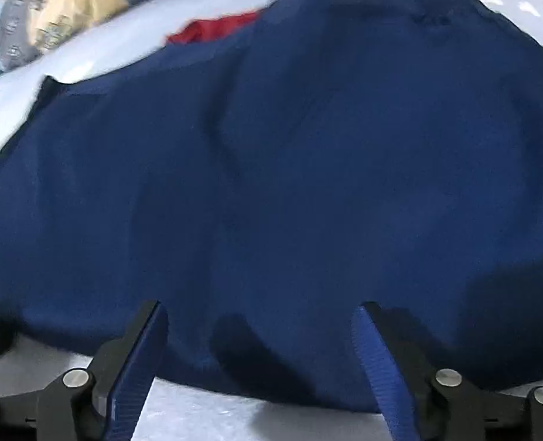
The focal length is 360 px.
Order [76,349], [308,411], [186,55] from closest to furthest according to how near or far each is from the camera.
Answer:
[308,411] < [76,349] < [186,55]

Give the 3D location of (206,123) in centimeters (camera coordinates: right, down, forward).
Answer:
(-4.6, -6.9, 24.8)

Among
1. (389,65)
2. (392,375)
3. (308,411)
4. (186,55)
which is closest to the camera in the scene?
(392,375)

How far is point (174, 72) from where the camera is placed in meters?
0.277

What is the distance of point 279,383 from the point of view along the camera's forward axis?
147 mm

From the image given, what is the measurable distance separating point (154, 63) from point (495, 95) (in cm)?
30.0

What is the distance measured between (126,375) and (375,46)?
0.257 metres

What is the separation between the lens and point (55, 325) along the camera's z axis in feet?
0.609

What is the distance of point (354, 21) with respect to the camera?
0.834 feet

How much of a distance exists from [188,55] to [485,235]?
291mm

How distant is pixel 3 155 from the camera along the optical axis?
31.1cm

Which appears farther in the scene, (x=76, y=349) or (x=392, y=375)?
(x=76, y=349)

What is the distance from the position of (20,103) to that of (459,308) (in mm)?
764

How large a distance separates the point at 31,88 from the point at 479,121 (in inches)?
29.50

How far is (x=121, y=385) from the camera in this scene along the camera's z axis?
7.2 cm

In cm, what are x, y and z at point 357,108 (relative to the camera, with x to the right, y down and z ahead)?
(5.4, -6.8, 21.0)

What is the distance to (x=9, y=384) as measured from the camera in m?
0.178

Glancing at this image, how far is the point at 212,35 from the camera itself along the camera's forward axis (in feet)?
1.151

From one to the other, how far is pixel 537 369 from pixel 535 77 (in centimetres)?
17.7

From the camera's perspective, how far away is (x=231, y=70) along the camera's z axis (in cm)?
26.0

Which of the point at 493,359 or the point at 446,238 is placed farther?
the point at 446,238

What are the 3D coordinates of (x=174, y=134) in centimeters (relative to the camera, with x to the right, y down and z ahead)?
(-7.1, -6.3, 25.3)
